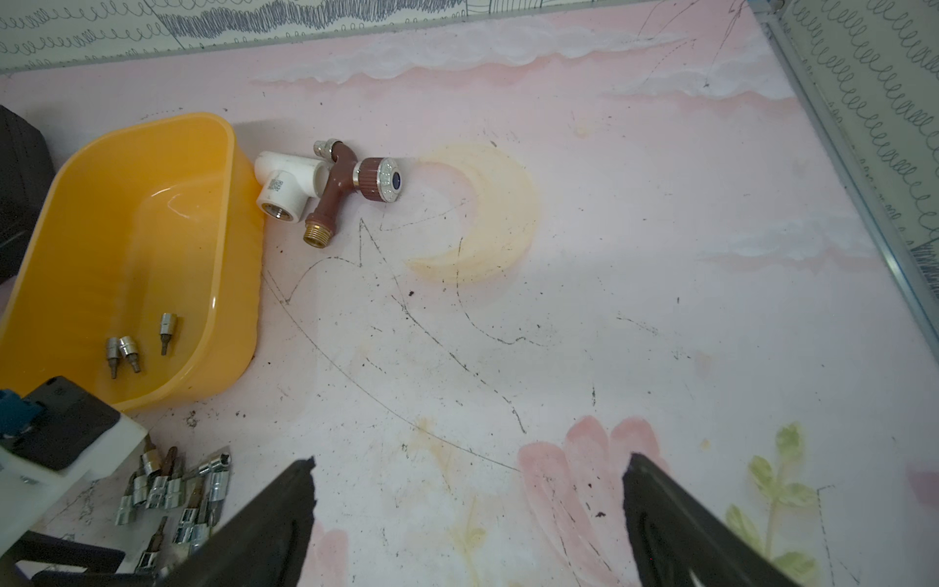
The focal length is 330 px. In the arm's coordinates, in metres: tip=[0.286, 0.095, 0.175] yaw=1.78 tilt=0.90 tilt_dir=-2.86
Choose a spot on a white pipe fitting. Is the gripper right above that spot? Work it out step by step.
White pipe fitting: at (291, 176)
Where the gripper would land: (484, 460)
Offset right in the image ~ -0.176 m
Offset up in the image ~ 0.221 m
Image right, in the arm's axes = (cos(yaw), sin(yaw)) = (cos(1.78), sin(1.78)) = (-0.208, 0.978)
Image up, in the arm's axes = (-sin(yaw), cos(yaw)) = (-0.978, -0.208)
Move = offset right * image right + offset up * image up = -0.176 * (-0.208, 0.978) + 0.221 * (-0.978, -0.208) = (-0.180, -0.218) m
Target = tip + move = (0.286, 0.095) + (-0.180, -0.218) = (0.106, -0.123) m
Length of the move = sqrt((-0.180)**2 + (-0.218)**2) = 0.283 m
Lined up (within 0.02 m)? 0.283 >= 0.02, so no
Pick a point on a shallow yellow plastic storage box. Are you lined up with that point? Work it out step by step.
Shallow yellow plastic storage box: at (148, 235)
Where the gripper would land: (484, 460)
Offset right in the image ~ -0.340 m
Offset up in the image ~ 0.188 m
Image right, in the arm's axes = (cos(yaw), sin(yaw)) = (cos(1.78), sin(1.78)) = (-0.208, 0.978)
Image up, in the arm's axes = (-sin(yaw), cos(yaw)) = (-0.978, -0.208)
Move = offset right * image right + offset up * image up = -0.340 * (-0.208, 0.978) + 0.188 * (-0.978, -0.208) = (-0.113, -0.372) m
Target = tip + move = (0.286, 0.095) + (-0.113, -0.372) = (0.173, -0.277) m
Length of the move = sqrt((-0.113)**2 + (-0.372)**2) = 0.389 m
Lined up (within 0.02 m)? 0.389 >= 0.02, so no
